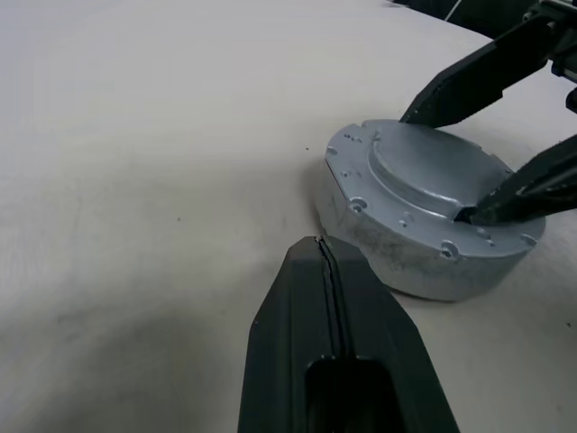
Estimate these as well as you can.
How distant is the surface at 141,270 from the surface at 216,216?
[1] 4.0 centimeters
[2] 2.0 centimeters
[1] 4.0 centimeters
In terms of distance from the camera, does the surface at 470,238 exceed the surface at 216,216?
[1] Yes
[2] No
[2] No
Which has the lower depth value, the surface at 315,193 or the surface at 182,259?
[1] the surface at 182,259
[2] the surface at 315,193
[1] the surface at 182,259
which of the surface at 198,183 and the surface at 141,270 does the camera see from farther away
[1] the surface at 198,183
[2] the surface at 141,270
[1] the surface at 198,183
